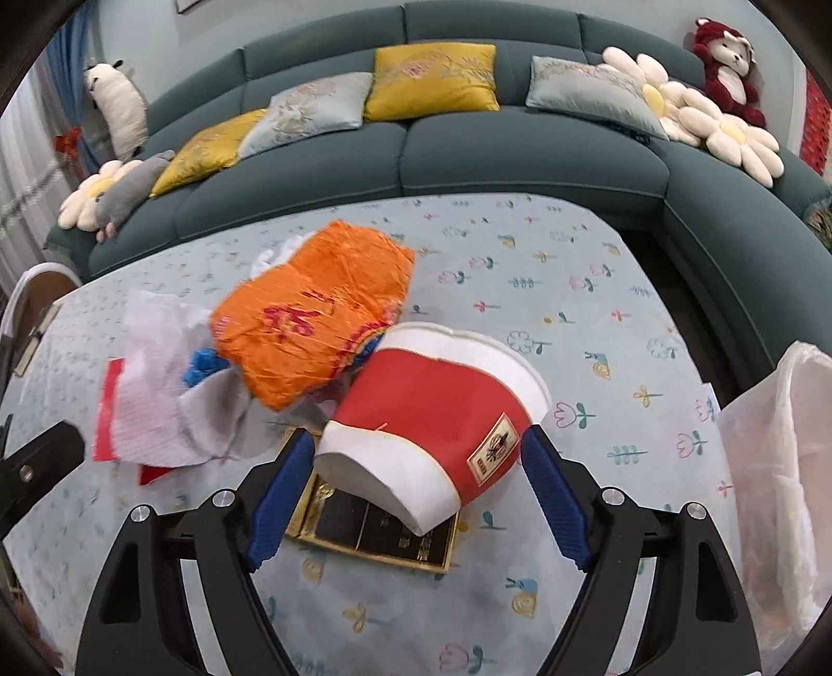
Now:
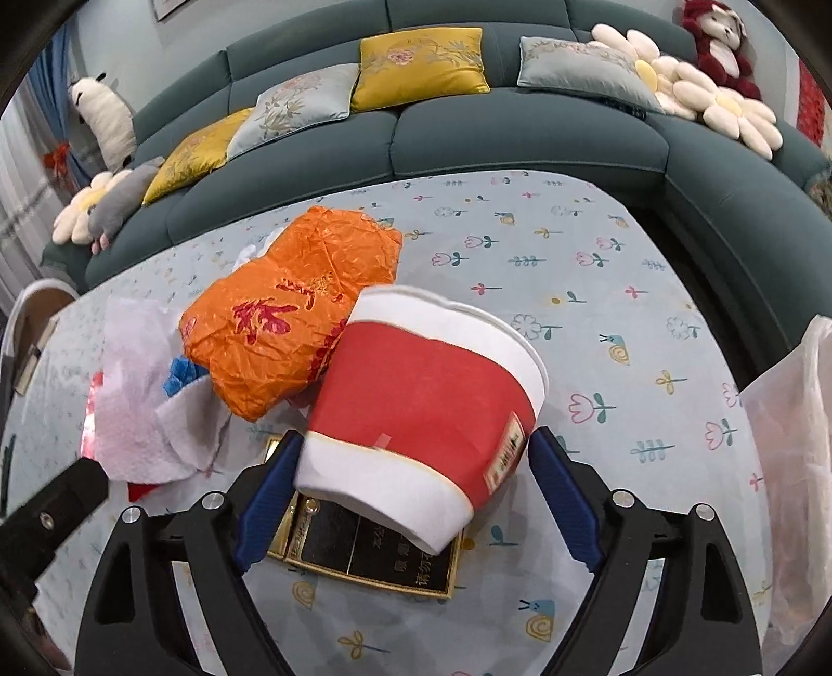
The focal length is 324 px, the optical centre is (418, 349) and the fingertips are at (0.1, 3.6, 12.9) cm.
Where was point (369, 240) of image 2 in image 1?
[386, 257]
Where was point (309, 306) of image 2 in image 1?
[331, 313]
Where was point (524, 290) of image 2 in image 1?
[520, 309]
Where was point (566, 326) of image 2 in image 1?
[555, 343]
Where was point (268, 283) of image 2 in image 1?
[292, 289]
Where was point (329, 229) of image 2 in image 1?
[349, 243]
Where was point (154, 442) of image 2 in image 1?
[171, 428]
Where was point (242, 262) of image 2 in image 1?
[262, 266]
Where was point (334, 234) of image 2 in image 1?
[353, 249]
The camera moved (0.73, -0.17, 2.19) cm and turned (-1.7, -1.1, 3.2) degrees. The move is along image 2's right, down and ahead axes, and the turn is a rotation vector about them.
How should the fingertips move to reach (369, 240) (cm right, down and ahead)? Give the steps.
Same point in image 1: (386, 257)
Lens distortion: small
With the camera's turn undone = (386, 257) rotated by (1.7, 1.1, -3.2) degrees = (387, 248)
Shift in x = 387 - 369 = 18 px
Pixels from centre = 387 - 418 = -31 px
Depth = (focal length * move right - pixels from centre * move ahead) / shift = (324 * 0.73 - (-31) * 2.19) / 18 = (236.52 - (-67.89)) / 18 = 304.41 / 18 = 16.9 cm
Right of the camera ≈ -2.7 cm
Down from the camera ≈ -6.0 cm
Offset = (right, down, depth) - fingertips = (-2.7, -6.0, 16.9) - (0.1, 3.6, 12.9) = (-2.8, -9.6, 4.0) cm
Between the fingers? no
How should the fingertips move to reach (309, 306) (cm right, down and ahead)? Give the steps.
Same point in image 1: (331, 313)
Lens distortion: too large to triangulate
Depth ≈ 14.1 cm
Right of the camera ≈ -5.0 cm
Down from the camera ≈ -2.0 cm
Offset = (right, down, depth) - fingertips = (-5.0, -2.0, 14.1) - (0.1, 3.6, 12.9) = (-5.1, -5.6, 1.2) cm
Between the fingers? no
